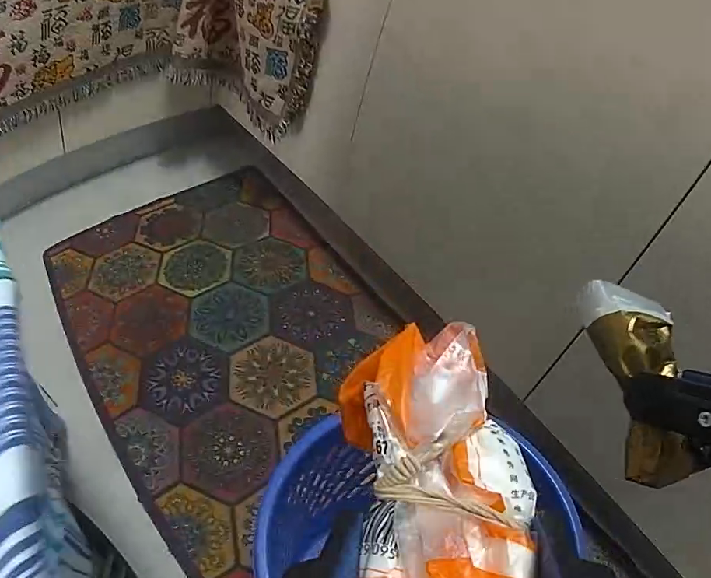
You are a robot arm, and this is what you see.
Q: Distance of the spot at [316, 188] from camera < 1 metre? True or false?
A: True
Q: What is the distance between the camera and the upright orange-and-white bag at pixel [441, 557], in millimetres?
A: 88 millimetres
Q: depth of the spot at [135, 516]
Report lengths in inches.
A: 16.9 inches
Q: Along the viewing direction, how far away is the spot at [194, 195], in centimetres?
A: 80.3 centimetres
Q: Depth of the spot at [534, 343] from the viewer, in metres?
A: 0.538 metres
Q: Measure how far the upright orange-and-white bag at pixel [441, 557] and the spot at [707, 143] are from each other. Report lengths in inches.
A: 15.7 inches
